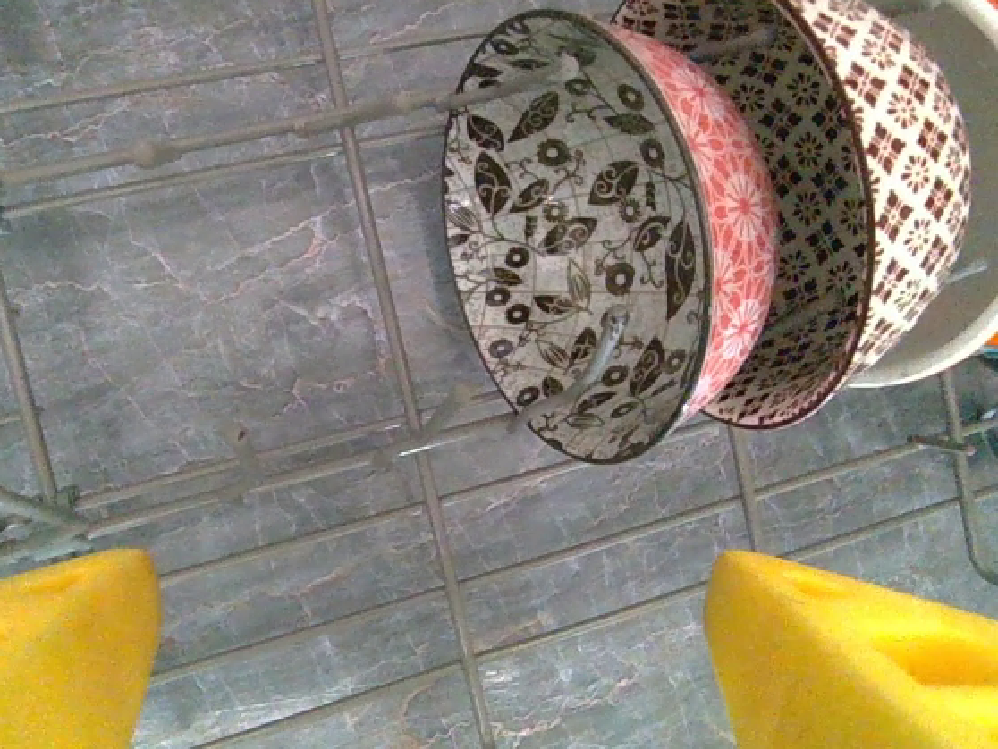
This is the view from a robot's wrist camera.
(1) The white bowl near [955, 31] within 130 mm of the fingers' ends? Answer in JSON.
Solution: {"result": false}
(2) From the jaws, how far left or right is the pink bowl near [737, 192], in millimeters? Roughly is fine. Answer in JSON. Count right as positive.
Solution: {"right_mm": 61}
(3) What forward distance along the gripper's axis separates the fingertips from the pink bowl near [737, 192], in millimeters? Roughly is fine. Answer in JSON.
Solution: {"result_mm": 69}
